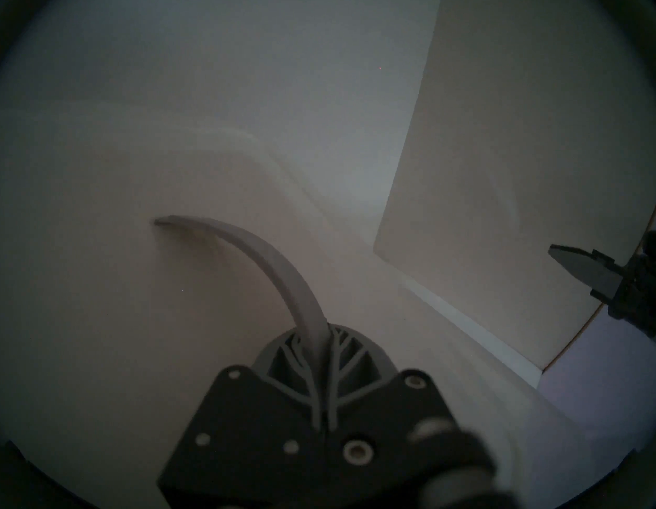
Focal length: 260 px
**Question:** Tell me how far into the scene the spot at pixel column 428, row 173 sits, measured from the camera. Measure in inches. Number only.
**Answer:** 22.9

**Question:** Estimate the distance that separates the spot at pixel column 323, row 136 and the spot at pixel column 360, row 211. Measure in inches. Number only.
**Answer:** 9.2

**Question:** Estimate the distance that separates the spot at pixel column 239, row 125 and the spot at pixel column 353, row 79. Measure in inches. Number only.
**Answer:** 8.7

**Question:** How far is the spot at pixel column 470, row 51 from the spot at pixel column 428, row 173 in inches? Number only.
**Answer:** 10.6

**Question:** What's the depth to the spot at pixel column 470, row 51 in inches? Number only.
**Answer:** 16.8

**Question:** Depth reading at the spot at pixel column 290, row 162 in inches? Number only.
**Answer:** 16.5

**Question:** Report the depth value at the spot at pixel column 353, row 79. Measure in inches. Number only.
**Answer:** 16.1

